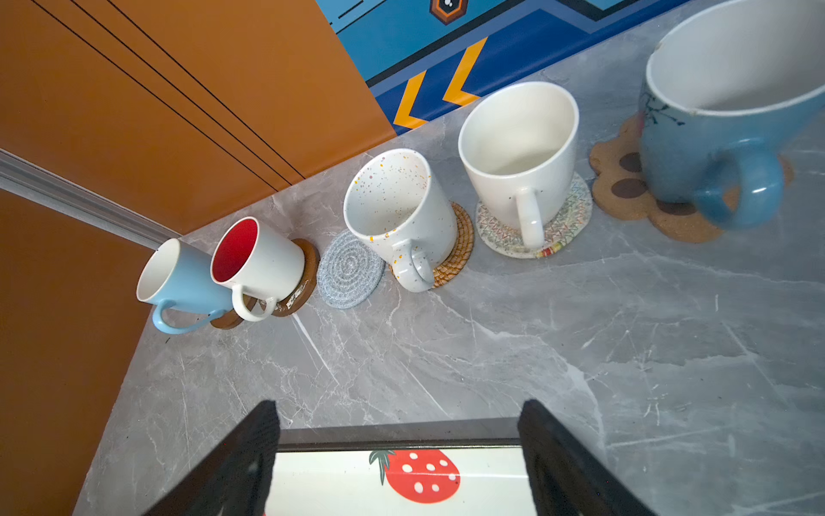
The distance separating the paw coaster near (625,187) from the fingertips is 274 millimetres.
